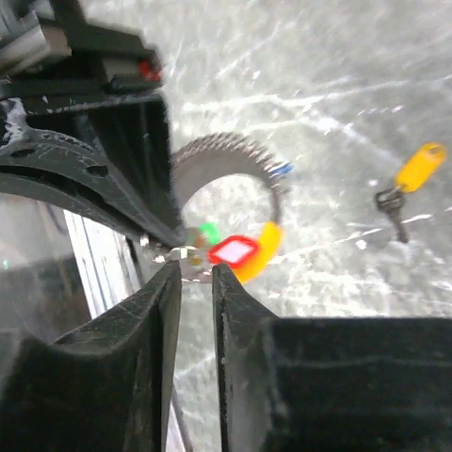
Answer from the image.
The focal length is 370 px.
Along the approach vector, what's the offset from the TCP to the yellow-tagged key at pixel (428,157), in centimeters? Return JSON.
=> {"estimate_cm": 17.1}
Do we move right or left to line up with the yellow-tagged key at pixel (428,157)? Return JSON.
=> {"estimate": "right"}
